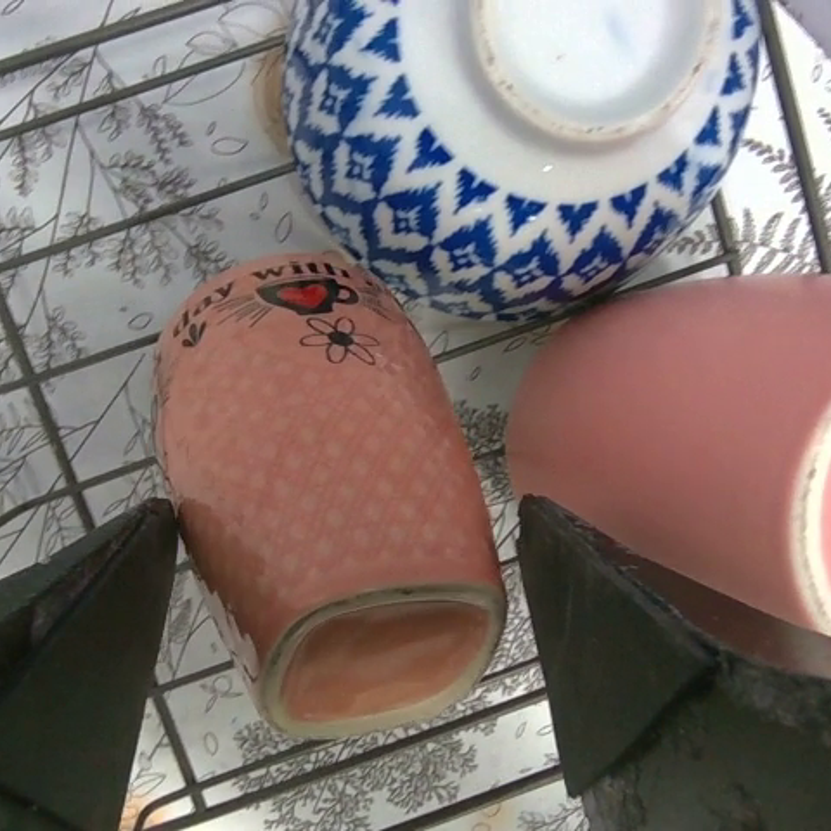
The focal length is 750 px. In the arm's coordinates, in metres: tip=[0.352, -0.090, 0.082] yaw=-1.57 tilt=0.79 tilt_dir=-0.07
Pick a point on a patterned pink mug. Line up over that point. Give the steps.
Patterned pink mug: at (326, 468)
Spot straight below the gripper: (345, 515)
Gap right in the picture ≈ -0.005 m
Gap up in the picture ≈ 0.013 m
Picture right, in the arm's axes = (cos(yaw), sin(yaw)) = (cos(-1.57), sin(-1.57)) = (0.001, -1.000)
Picture up, in the arm's axes = (-sin(yaw), cos(yaw)) = (1.000, 0.001)
Move = gap right · picture right + gap up · picture up = -0.005 · (0.001, -1.000) + 0.013 · (1.000, 0.001) = (0.013, 0.005) m
Goal = tip + move = (0.352, -0.090) + (0.013, 0.005) = (0.365, -0.085) m
Distance to move = √(0.013² + 0.005²) = 0.014 m
Lined up before moving (within 0.02 m)? 0.014 < 0.02, so yes
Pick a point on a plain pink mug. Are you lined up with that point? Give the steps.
Plain pink mug: at (804, 468)
Spot straight below the gripper: (345, 515)
Gap right in the picture ≈ 0.061 m
Gap up in the picture ≈ 0.016 m
Picture right, in the arm's axes = (cos(yaw), sin(yaw)) = (cos(-1.57), sin(-1.57)) = (0.001, -1.000)
Picture up, in the arm's axes = (-sin(yaw), cos(yaw)) = (1.000, 0.001)
Move = gap right · picture right + gap up · picture up = 0.061 · (0.001, -1.000) + 0.016 · (1.000, 0.001) = (0.016, -0.061) m
Goal = tip + move = (0.352, -0.090) + (0.016, -0.061) = (0.368, -0.151) m
Distance to move = √(0.016² + (-0.061)²) = 0.063 m
Lined up (within 0.02 m)? 0.063 ≥ 0.02, so no
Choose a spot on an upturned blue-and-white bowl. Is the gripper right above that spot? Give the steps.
Upturned blue-and-white bowl: at (511, 139)
Spot straight below the gripper: (345, 515)
Gap right in the picture ≈ 0.033 m
Gap up in the picture ≈ 0.075 m
Picture right, in the arm's axes = (cos(yaw), sin(yaw)) = (cos(-1.57), sin(-1.57)) = (0.001, -1.000)
Picture up, in the arm's axes = (-sin(yaw), cos(yaw)) = (1.000, 0.001)
Move = gap right · picture right + gap up · picture up = 0.033 · (0.001, -1.000) + 0.075 · (1.000, 0.001) = (0.075, -0.033) m
Goal = tip + move = (0.352, -0.090) + (0.075, -0.033) = (0.427, -0.123) m
Distance to move = √(0.075² + (-0.033)²) = 0.082 m
Lined up (within 0.02 m)? 0.082 ≥ 0.02, so no
